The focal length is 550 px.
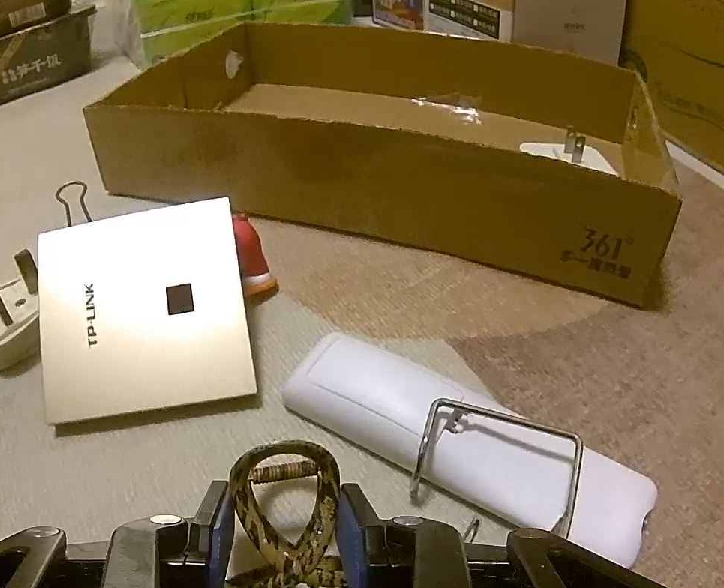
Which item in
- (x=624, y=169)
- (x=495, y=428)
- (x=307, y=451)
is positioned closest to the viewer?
(x=307, y=451)

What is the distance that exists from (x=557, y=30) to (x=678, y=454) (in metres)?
0.345

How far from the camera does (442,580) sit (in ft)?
0.241

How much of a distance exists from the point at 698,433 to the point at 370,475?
14.4 centimetres

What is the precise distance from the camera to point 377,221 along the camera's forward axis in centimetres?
28.8

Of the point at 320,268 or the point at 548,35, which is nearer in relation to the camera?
the point at 320,268

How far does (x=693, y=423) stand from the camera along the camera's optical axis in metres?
0.209

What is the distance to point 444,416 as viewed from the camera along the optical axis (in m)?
0.187

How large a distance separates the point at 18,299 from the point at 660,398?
0.987 feet

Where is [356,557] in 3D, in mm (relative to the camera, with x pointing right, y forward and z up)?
(0, 95, -48)

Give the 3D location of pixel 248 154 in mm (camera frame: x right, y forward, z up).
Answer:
(-58, 286, 74)

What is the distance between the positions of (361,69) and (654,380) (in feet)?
1.122

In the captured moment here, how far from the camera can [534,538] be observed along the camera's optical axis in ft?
0.281

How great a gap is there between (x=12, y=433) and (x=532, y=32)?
1.426 ft

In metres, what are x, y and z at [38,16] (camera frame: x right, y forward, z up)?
(-0.361, 0.525, 0.343)

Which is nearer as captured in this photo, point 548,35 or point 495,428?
point 495,428

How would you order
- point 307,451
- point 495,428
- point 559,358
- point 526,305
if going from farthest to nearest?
1. point 526,305
2. point 559,358
3. point 495,428
4. point 307,451

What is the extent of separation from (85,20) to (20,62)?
0.304ft

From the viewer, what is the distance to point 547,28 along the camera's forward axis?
398 mm

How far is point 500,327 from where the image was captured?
250 millimetres

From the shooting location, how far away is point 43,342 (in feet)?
0.664

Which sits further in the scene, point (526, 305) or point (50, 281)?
point (526, 305)

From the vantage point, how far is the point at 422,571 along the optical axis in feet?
0.250
